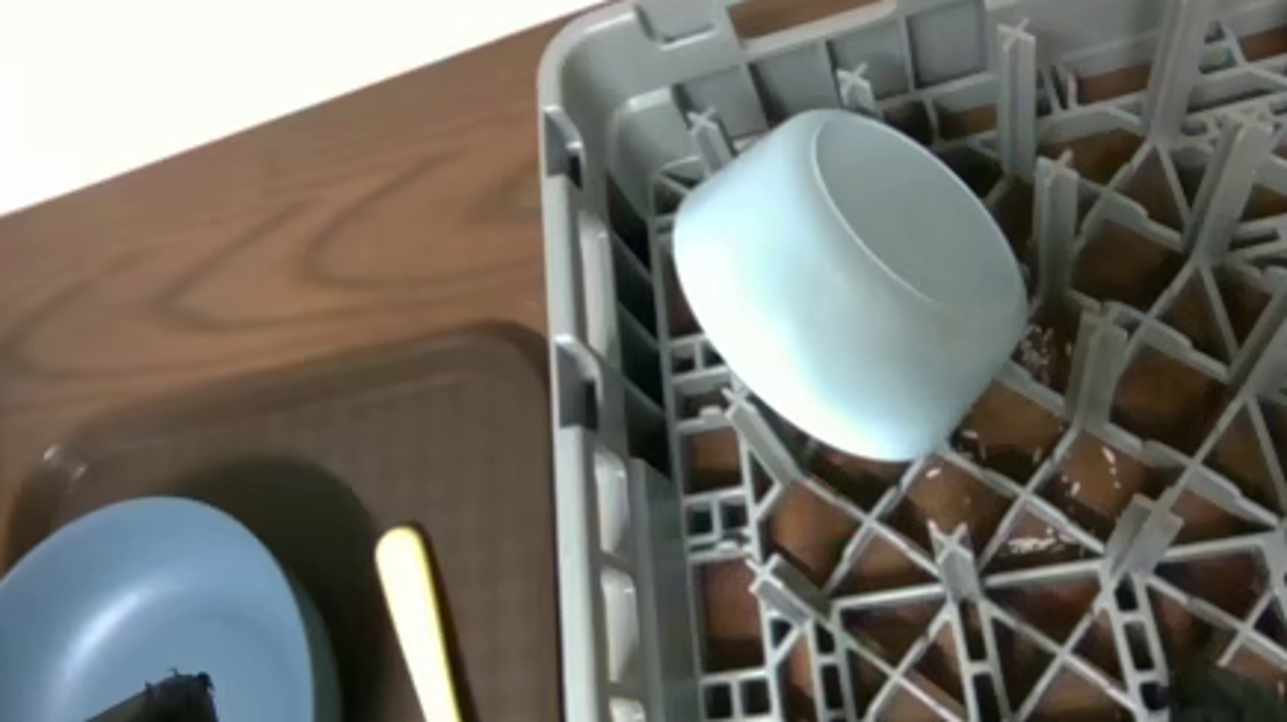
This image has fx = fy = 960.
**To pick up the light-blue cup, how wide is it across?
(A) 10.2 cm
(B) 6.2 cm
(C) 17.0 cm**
A

